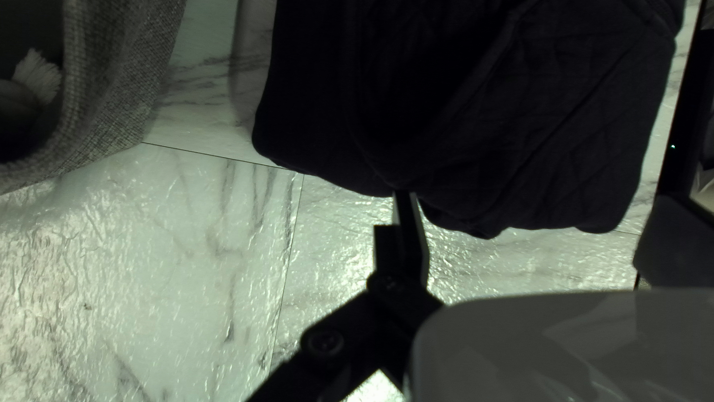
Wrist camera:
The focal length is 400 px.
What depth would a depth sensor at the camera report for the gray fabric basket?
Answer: Roughly 14.2 centimetres.
